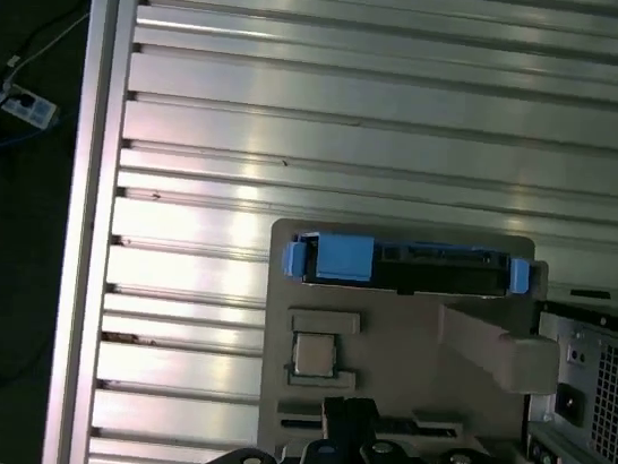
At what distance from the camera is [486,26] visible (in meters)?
0.376

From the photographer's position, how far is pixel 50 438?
36.4cm

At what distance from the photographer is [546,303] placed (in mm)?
353

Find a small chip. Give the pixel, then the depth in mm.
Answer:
(312, 354), 351 mm

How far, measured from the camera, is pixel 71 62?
3.992ft

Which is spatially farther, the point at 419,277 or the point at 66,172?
the point at 66,172

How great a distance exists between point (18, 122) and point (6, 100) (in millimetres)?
61

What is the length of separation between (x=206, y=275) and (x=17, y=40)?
4.012ft

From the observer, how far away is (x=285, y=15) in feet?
1.239

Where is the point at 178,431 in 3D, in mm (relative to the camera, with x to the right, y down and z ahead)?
(-108, 165, 366)

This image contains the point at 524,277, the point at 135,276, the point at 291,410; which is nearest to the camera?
the point at 524,277

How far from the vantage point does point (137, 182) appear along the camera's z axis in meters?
0.373

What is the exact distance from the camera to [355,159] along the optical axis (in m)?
0.373

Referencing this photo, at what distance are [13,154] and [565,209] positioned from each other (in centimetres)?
131.2

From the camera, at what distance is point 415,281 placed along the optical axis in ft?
0.706

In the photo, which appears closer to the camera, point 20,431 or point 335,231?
point 335,231

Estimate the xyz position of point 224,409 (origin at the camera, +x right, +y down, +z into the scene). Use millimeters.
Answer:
(-70, 146, 366)

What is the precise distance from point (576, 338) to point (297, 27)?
33.2 cm

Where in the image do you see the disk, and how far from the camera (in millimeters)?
[411, 261], 216 millimeters
